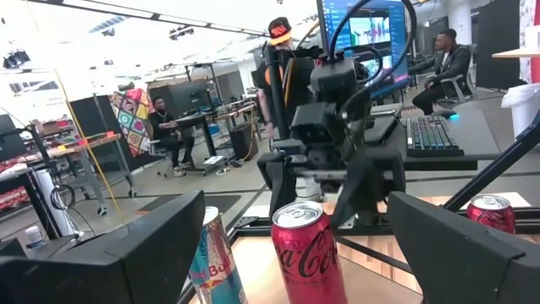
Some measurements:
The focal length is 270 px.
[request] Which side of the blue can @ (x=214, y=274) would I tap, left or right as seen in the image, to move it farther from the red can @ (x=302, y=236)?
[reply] right
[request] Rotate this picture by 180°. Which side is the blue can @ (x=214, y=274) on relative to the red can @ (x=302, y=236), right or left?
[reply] right
